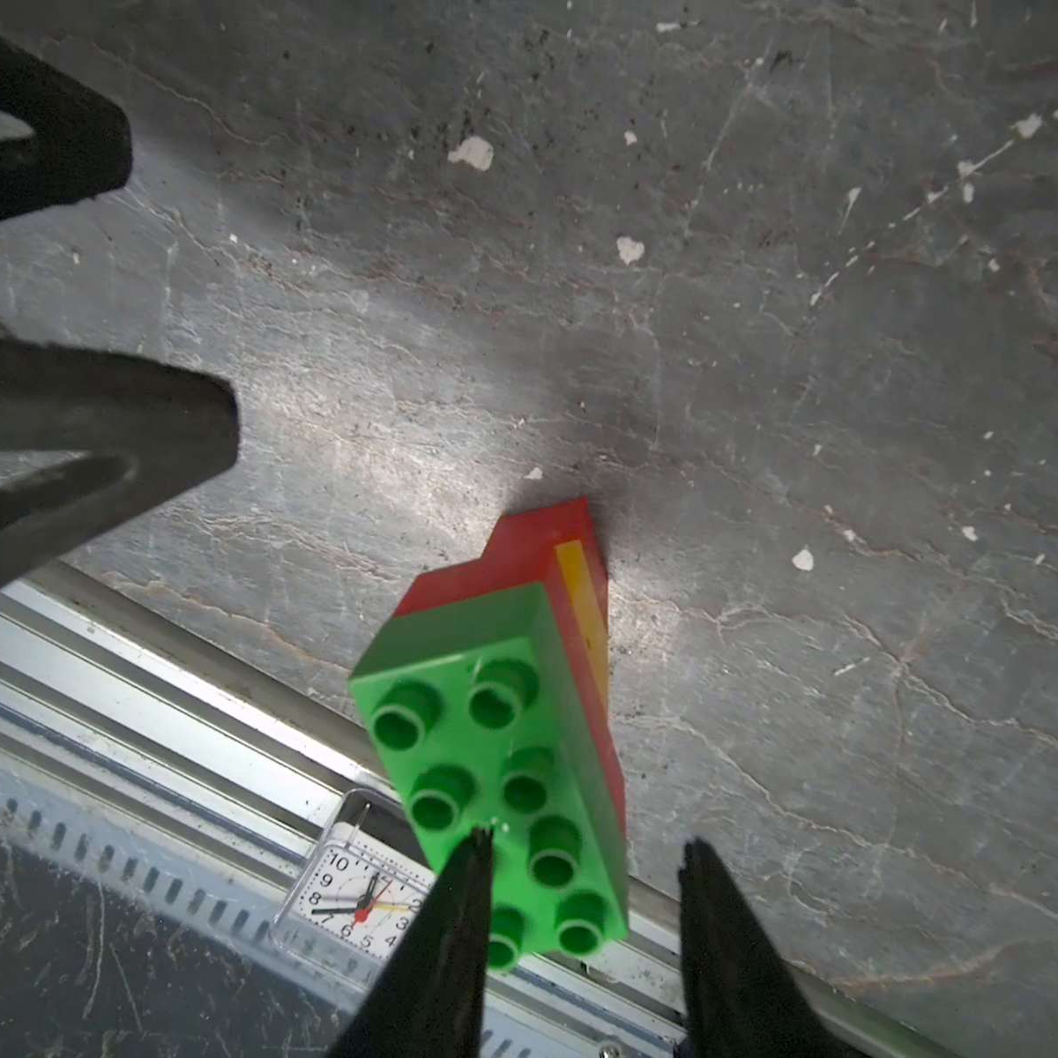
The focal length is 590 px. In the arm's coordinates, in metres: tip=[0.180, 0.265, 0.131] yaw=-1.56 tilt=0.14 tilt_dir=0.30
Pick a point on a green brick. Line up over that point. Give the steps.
Green brick: pixel (501, 760)
Where the gripper would land: (600, 800)
Error right in the picture ≈ -0.018 m
Error up in the picture ≈ 0.010 m
Picture right, in the arm's axes = (cos(yaw), sin(yaw)) = (cos(-1.56), sin(-1.56)) = (0.011, -1.000)
Picture up, in the arm's axes = (-sin(yaw), cos(yaw)) = (1.000, 0.011)
Move = error right × picture right + error up × picture up = -0.018 × (0.011, -1.000) + 0.010 × (1.000, 0.011) = (0.010, 0.018) m
Target = tip + move = (0.180, 0.265) + (0.010, 0.018) = (0.190, 0.283) m
Length of the move = √(0.010² + 0.018²) = 0.021 m
Lined up before the move (within 0.02 m)? 0.021 ≥ 0.02, so no
